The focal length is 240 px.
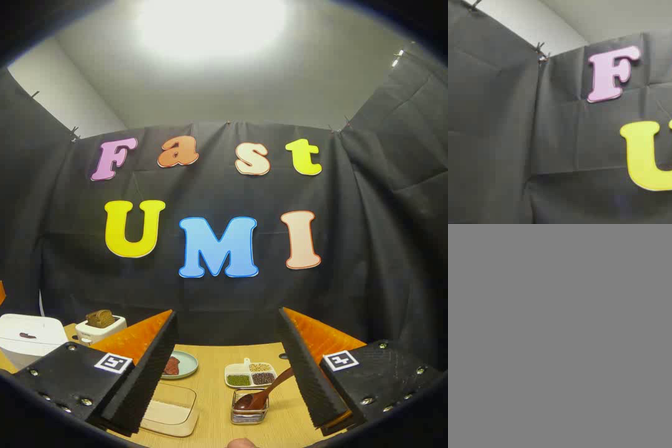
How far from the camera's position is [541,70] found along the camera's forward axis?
1.613 metres

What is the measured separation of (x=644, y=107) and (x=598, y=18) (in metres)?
2.378

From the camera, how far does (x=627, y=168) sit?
93.9cm

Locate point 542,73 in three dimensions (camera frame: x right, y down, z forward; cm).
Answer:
(-12.8, -29.0, 158.4)

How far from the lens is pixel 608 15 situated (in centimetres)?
285.8

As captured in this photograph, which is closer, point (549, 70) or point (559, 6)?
point (549, 70)

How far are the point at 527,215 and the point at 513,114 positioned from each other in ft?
2.013

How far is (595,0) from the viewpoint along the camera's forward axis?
104.75 inches

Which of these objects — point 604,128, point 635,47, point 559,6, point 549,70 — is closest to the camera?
point 604,128

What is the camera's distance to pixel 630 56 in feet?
4.072

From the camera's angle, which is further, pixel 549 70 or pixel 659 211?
pixel 549 70

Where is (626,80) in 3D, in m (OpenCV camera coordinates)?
(0.329, -0.189, 1.176)

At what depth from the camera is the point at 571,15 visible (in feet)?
9.911

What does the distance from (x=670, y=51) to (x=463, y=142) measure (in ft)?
3.622

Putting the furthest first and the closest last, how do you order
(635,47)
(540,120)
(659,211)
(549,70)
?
(549,70)
(540,120)
(635,47)
(659,211)

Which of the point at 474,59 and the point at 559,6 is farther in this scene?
the point at 559,6

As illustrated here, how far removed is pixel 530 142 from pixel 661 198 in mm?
815

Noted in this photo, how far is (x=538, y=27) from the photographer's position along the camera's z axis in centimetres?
262.2

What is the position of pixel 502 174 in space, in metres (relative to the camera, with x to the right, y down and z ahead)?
(-0.302, 0.330, 1.128)

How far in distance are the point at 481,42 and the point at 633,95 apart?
89.9 cm

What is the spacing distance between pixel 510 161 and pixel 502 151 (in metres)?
0.074

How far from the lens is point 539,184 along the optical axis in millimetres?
1182

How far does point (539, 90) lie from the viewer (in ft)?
5.008
